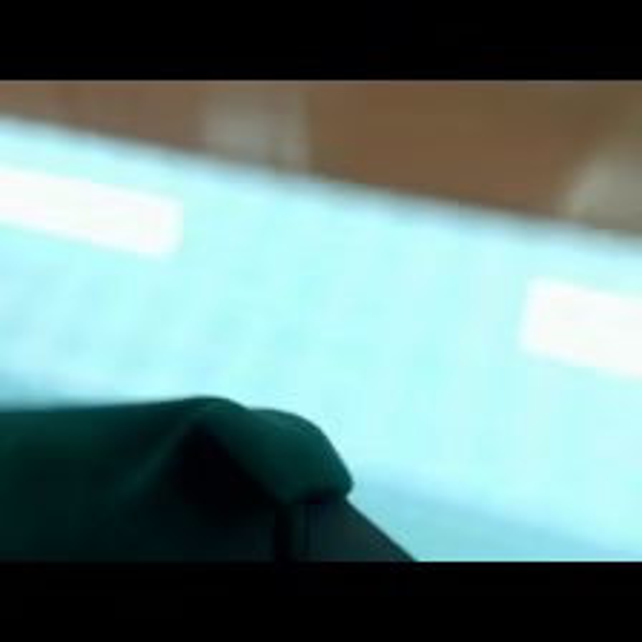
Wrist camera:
Work out how far the point at (x=583, y=156) is from the camera's viewpoint. (Unit: cm) Leave out the unit. -> 60.9
Say which is more distant from the camera: the point at (x=571, y=491) or the point at (x=50, y=253). -> point at (x=50, y=253)
depth from camera for the point at (x=574, y=184)
(Unit: cm) Leave out the unit. -> 63.8
Quick one: depth of the point at (x=24, y=230)? (Unit: cm) Leave out the unit. -> 74.6
How far into the scene is the point at (x=204, y=356), counting from the camera? (Unit: cm) Leave out the unit. -> 66.1
The point at (x=554, y=130) is how far from the camera? (Unit: cm) Leave out the unit. -> 59.8
